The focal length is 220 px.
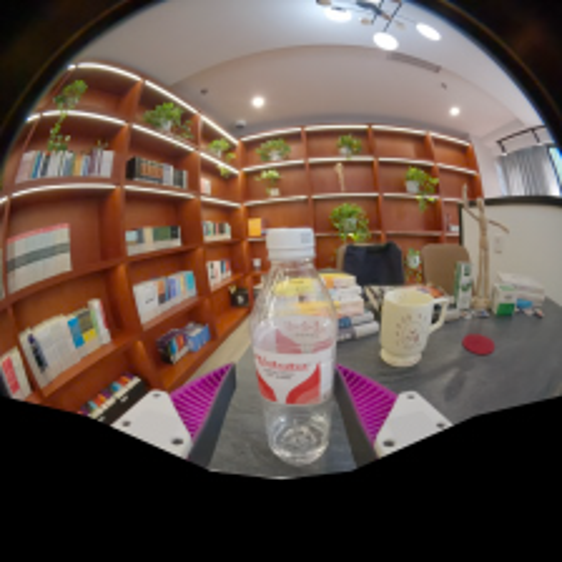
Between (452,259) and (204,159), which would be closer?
(452,259)

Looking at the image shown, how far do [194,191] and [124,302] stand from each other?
107.1 centimetres

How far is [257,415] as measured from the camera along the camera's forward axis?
24.5 centimetres

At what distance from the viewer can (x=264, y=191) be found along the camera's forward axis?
2.579 metres

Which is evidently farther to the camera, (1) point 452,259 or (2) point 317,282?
(1) point 452,259

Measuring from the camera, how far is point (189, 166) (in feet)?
5.469

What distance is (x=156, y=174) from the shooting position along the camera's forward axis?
1.293 metres

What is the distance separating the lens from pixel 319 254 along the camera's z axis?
2.555 meters

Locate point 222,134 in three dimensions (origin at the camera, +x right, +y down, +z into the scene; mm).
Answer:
(-701, -1706, 2075)

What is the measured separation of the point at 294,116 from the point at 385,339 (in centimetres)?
266.5

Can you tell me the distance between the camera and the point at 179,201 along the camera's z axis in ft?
5.721

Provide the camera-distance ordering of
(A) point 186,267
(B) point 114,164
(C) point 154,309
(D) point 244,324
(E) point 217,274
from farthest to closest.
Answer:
(D) point 244,324 > (E) point 217,274 > (A) point 186,267 > (C) point 154,309 > (B) point 114,164

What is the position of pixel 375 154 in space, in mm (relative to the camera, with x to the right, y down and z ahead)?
(1043, -1414, 2001)

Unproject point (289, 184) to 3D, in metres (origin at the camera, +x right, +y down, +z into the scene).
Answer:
(0.093, -1.157, 2.476)

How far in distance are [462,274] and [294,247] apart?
577mm

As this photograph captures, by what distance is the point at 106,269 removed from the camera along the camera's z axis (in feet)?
3.315

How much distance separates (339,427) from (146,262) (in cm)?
167.7

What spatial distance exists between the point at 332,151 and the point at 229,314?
7.648 feet

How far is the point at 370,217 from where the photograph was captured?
2.325 m

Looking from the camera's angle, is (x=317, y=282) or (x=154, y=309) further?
(x=154, y=309)

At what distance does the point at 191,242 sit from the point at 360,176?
1966 millimetres

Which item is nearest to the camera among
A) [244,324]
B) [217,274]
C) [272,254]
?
[272,254]

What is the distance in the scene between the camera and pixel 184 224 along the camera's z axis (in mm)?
1778
